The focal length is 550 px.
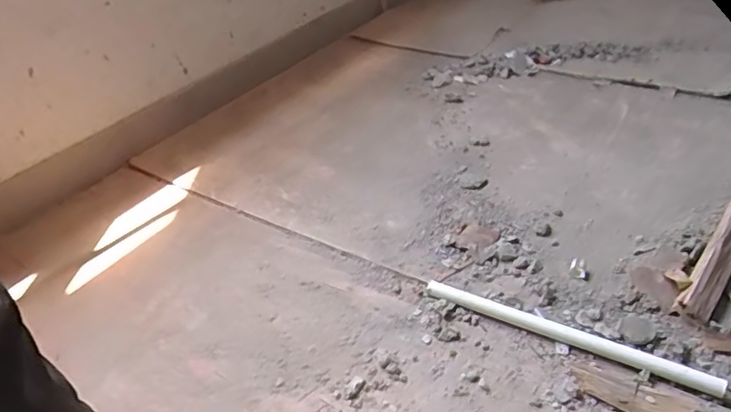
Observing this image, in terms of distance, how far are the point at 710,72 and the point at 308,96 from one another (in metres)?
0.83

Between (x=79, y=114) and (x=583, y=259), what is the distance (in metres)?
0.89

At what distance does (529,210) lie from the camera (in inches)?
33.40

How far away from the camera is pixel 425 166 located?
100.0 cm

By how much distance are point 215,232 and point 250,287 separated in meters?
0.16

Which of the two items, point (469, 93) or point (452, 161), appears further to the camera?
point (469, 93)

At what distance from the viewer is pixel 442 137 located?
1.06m

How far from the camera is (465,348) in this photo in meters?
0.68

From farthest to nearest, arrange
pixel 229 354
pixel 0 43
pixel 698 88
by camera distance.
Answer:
pixel 698 88, pixel 0 43, pixel 229 354

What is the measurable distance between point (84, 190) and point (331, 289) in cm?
56.1

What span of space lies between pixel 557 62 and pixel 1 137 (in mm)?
1086

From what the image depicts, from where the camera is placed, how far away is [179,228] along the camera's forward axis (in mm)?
952

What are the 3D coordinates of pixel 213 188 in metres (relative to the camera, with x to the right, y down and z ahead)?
(-0.279, -0.032, 1.014)

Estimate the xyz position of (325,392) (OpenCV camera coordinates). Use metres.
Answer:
(-0.048, 0.225, 0.660)

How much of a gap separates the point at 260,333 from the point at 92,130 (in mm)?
554

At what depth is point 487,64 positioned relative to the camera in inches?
49.39

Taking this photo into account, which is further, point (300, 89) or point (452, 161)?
point (300, 89)

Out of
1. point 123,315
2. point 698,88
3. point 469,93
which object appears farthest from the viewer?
point 469,93

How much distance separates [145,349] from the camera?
29.37 inches

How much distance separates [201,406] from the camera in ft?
2.17

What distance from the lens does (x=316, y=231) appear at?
88.3 centimetres

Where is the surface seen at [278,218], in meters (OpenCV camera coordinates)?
(-0.147, 0.022, 0.930)

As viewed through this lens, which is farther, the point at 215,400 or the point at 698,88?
the point at 698,88
